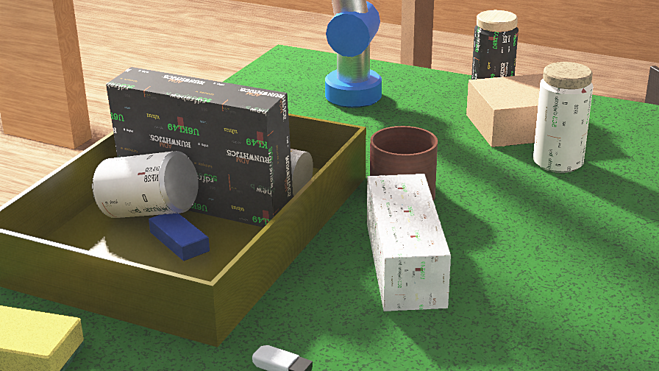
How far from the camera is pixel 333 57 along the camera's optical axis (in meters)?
1.72

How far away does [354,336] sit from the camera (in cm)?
101.8

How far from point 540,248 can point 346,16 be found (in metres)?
0.50

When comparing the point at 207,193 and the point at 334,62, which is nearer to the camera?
the point at 207,193

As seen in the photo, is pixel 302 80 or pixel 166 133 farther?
pixel 302 80

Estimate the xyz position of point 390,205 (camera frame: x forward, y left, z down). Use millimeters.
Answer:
(1120, -69, 23)

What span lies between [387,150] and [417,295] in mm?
294

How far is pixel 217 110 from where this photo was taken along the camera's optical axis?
3.772 ft

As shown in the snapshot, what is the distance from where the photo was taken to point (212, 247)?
1168 millimetres

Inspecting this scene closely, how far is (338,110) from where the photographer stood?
152.1cm

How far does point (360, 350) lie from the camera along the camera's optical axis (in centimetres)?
99.8

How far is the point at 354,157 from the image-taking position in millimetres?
1273

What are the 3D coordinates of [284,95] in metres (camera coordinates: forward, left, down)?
(1.159, 0.053, -0.106)

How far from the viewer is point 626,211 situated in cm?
123.9

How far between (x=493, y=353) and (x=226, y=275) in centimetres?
27.9

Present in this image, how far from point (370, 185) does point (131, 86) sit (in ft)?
1.03

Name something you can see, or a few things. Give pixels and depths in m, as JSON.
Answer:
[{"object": "can", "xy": [145, 185], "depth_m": 1.155}, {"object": "jar", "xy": [495, 45], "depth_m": 1.482}, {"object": "block", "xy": [179, 235], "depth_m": 1.152}]

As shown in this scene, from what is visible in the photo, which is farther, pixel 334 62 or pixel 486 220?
pixel 334 62
